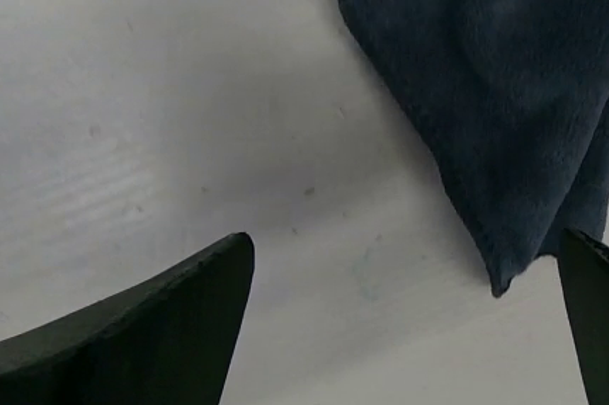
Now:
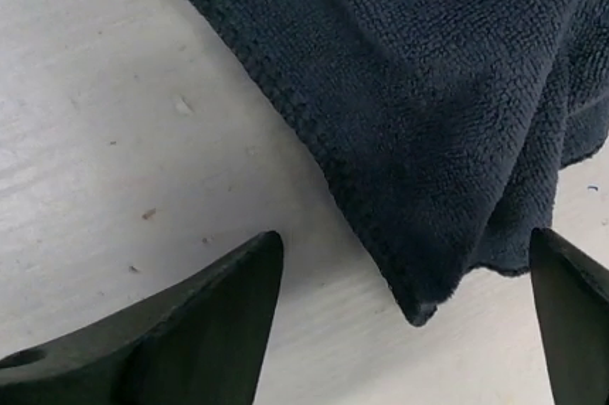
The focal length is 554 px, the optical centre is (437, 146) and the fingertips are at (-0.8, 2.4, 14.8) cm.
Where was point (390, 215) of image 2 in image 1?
[485, 202]
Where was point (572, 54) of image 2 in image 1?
out of view
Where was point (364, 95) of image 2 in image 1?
[471, 111]
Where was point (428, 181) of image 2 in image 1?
[515, 176]
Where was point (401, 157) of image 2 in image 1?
[495, 158]
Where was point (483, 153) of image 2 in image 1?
[557, 156]
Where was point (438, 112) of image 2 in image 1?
[524, 125]
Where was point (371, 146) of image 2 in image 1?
[473, 148]
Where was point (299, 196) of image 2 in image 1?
[415, 185]
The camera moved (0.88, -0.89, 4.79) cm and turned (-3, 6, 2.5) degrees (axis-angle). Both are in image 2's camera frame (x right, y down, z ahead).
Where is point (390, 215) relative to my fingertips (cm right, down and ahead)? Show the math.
In image 1: (485, 202)
Lens distortion: small
With the camera's turn undone = (485, 202) rotated by (3, -6, -2.5) degrees = (429, 172)
Disparity in y = 172 - 215 = -43 px
Pixels from centre = 172 - 146 = 26 px
Depth = (focal length · move down - pixels from centre · move ahead) / disparity = (554 · (-0.89) - 26 · 4.79) / (-43) = (-493.06 - 124.54) / (-43) = -617.6 / (-43) = 14.4 cm
Right of the camera = (x - centre x) · depth / focal length = (390 - 437) · 14.4 / 554 = -1.2 cm
Down from the camera = (y - centre y) · depth / focal length = (215 - 146) · 14.4 / 554 = 1.8 cm
From the fingertips = (right, down, depth) - fingertips = (-1.2, 1.8, 14.4) - (-0.8, 2.4, 14.8) = (-0.4, -0.6, -0.4) cm
Between the fingers? yes
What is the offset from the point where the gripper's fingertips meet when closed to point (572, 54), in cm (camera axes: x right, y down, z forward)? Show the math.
In image 1: out of view, so can't triangulate
Depth by eye ≈ 14.1 cm
Right of the camera = (x - centre x) · depth / focal length = (572 - 437) · 14.1 / 554 = 3.4 cm
Down from the camera = (y - centre y) · depth / focal length = (54 - 146) · 14.1 / 554 = -2.3 cm
From the fingertips = (right, down, depth) - fingertips = (3.4, -2.3, 14.1) - (-0.8, 2.4, 14.8) = (4.2, -4.7, -0.7) cm
Between the fingers? no
